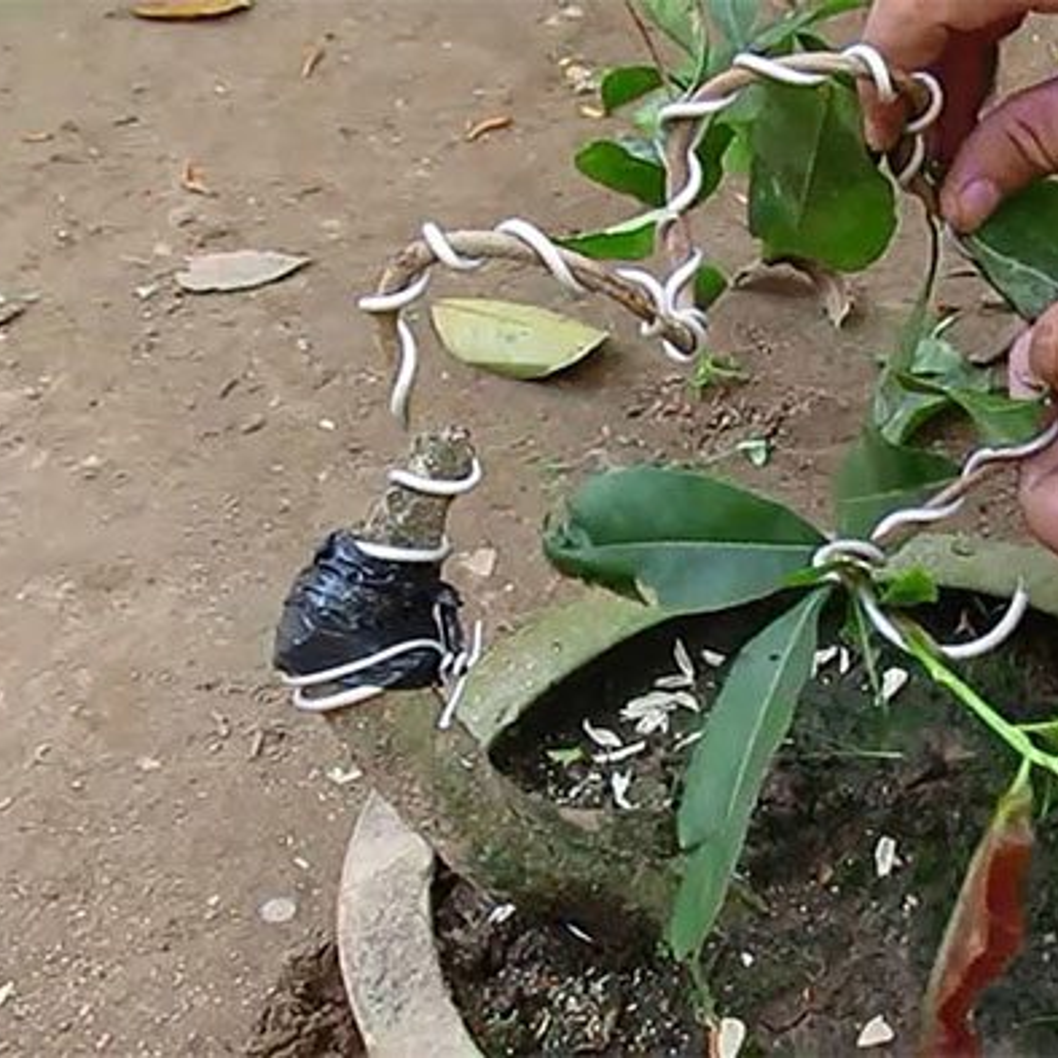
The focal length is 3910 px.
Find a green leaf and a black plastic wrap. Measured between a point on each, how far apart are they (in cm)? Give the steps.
Green leaf: at (737, 766), depth ≈ 108.0 cm
Black plastic wrap: at (366, 618), depth ≈ 106.3 cm
Offset across the image ≈ 10.9 cm
Depth offset = 108.0 − 106.3 = 1.7 cm
Straight-line distance = √(offset across the image² + depth offset²) = √(10.9² + 1.7²) = 11.0 cm
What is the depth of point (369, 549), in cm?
105.6
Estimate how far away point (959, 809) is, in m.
1.22
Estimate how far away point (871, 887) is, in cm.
120.9
